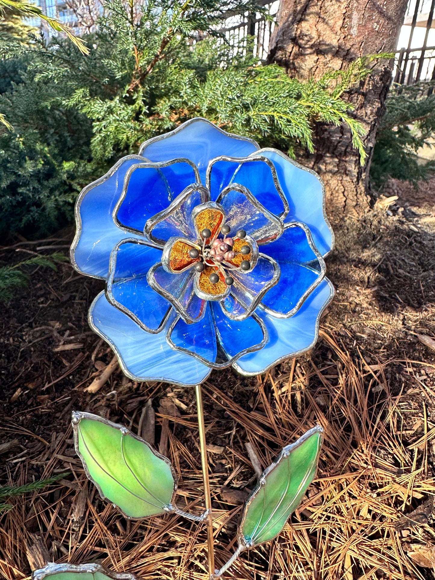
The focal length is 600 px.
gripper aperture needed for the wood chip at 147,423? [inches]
I'd put it at 0.5 in.
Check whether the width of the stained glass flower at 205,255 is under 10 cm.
nope
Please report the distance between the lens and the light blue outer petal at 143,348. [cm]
Depth: 43.0 cm.
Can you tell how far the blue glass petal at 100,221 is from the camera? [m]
Maybe 0.420 m.
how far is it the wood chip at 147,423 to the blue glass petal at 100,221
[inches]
7.7 in or so.
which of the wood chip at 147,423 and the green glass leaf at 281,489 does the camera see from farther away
The farther one is the wood chip.
